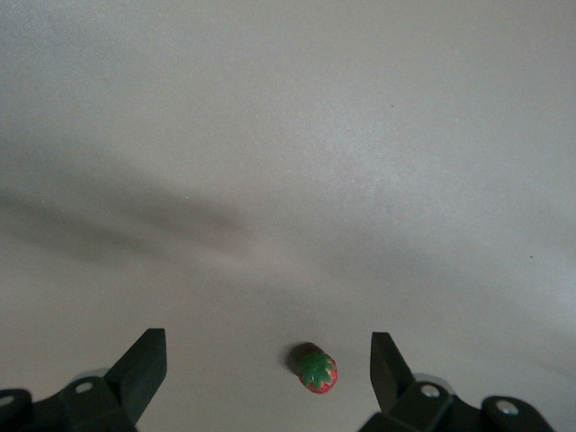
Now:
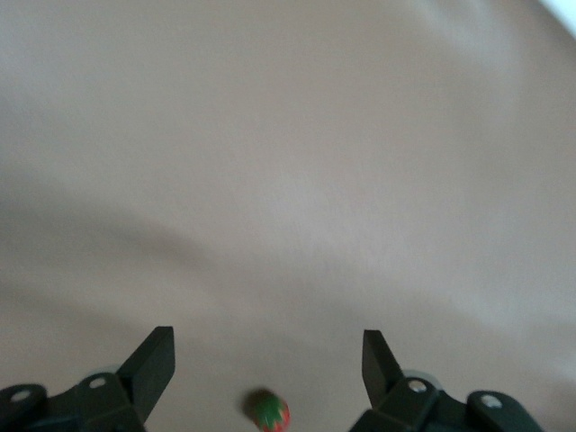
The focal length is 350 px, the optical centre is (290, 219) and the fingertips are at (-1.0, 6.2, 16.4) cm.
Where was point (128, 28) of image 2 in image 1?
out of view
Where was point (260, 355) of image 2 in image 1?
[307, 310]
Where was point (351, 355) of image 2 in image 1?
[409, 310]
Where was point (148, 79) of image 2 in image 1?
out of view
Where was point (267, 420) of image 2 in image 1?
[314, 379]
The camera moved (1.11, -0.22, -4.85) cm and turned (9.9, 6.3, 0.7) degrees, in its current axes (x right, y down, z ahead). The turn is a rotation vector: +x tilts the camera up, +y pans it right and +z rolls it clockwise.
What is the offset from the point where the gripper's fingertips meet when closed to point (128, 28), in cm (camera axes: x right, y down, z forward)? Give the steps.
Same point in image 1: out of view, so can't triangulate
Depth by eye ≈ 24.2 cm
Right of the camera ≈ -11.4 cm
Down from the camera ≈ -13.4 cm
From the fingertips = (right, down, depth) - fingertips = (-11.4, -13.4, 24.2) - (-1.0, 6.2, 16.4) = (-10.4, -19.6, 7.8) cm
Between the fingers? no
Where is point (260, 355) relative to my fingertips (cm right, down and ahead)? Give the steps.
Same point in image 1: (307, 310)
Lens distortion: small
Without the rotation = (307, 310) rotated by (-9.9, -6.3, -0.7) degrees = (270, 378)
Shift in y = 378 - 355 = 23 px
Pixels from centre = 378 - 219 = 159 px
Depth = (focal length × move down - pixels from centre × move ahead) / shift = (350 × (-0.22) - 159 × (-4.85)) / 23 = (-77 - (-771.15)) / 23 = 694.15 / 23 = 30.2 cm
Right of the camera = (x - centre x) × depth / focal length = (260 - 290) × 30.2 / 350 = -2.6 cm
Down from the camera = (y - centre y) × depth / focal length = (355 - 219) × 30.2 / 350 = 11.7 cm
From the fingertips = (right, down, depth) - fingertips = (-2.6, 11.7, 30.2) - (-1.0, 6.2, 16.4) = (-1.6, 5.5, 13.8) cm
Between the fingers? no
